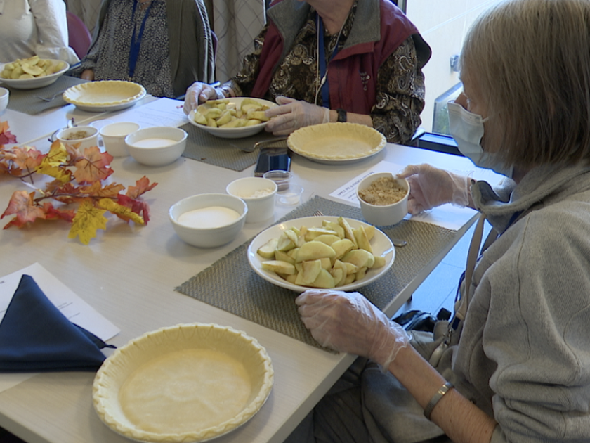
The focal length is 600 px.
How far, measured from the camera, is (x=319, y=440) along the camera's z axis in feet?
3.85

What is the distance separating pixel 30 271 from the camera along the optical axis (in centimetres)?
119

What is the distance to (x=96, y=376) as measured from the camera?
2.88 feet

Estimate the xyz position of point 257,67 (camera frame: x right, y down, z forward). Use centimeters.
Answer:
(-14, -57, 221)

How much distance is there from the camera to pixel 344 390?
1156 mm

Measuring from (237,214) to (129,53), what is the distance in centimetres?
168

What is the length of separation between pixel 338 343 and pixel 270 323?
0.43 ft

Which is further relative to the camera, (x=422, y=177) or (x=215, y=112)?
(x=215, y=112)

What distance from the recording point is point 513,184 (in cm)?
122

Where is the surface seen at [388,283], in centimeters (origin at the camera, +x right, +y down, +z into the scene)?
(18, 12, 115)

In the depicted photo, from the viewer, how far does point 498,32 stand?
947mm

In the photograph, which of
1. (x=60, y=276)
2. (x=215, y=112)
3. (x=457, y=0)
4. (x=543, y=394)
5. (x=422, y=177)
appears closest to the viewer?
(x=543, y=394)

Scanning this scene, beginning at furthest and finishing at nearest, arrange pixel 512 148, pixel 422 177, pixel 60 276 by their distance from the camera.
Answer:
pixel 422 177, pixel 60 276, pixel 512 148

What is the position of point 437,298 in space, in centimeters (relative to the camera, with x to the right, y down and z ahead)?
(58, 31, 243)

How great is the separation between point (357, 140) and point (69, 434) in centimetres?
119

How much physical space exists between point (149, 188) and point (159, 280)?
0.33 m

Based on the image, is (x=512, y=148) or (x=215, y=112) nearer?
(x=512, y=148)

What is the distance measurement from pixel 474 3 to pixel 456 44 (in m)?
0.24

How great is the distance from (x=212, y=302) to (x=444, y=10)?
297 cm

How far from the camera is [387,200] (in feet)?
4.36

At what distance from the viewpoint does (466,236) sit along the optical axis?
2919 mm

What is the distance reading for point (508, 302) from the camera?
88 centimetres
